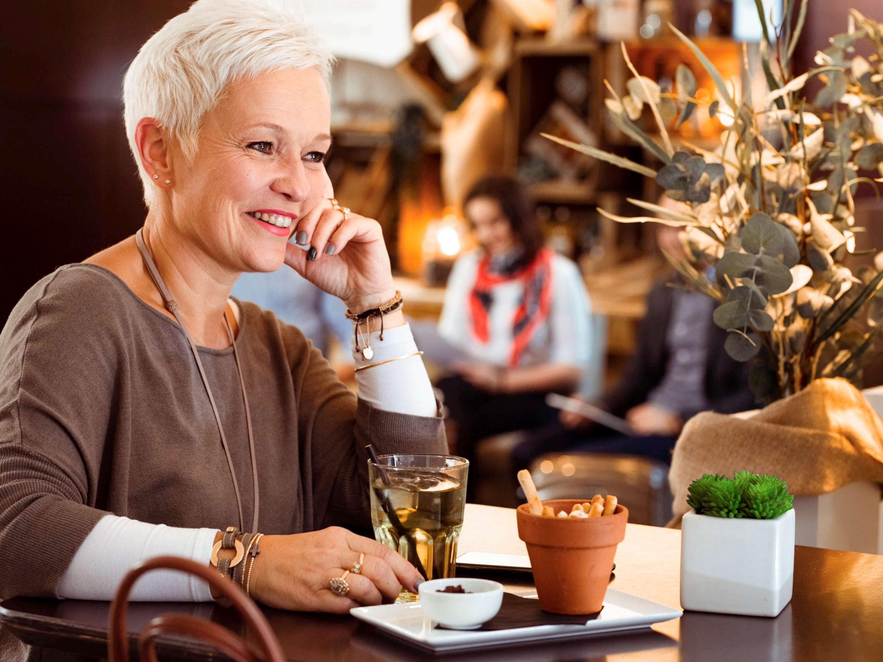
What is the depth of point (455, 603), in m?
1.56
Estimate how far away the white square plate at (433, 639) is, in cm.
158.5
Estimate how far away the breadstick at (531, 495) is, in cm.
163.2
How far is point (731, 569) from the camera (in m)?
1.65
